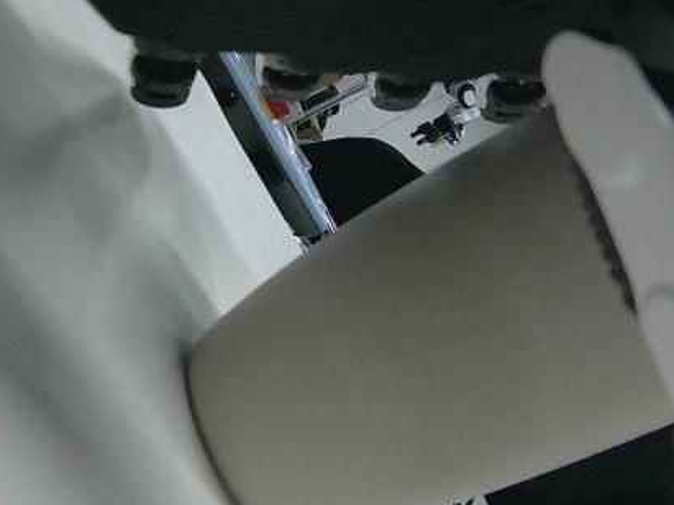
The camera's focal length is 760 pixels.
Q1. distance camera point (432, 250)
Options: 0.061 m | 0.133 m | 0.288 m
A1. 0.133 m

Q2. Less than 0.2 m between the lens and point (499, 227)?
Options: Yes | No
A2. Yes

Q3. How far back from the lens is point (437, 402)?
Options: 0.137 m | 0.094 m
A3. 0.137 m

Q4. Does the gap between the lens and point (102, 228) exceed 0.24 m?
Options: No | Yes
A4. No

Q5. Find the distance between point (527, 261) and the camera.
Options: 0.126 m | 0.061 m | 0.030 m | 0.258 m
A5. 0.126 m

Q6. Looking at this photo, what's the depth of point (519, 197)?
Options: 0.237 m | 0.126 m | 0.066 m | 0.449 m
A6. 0.126 m

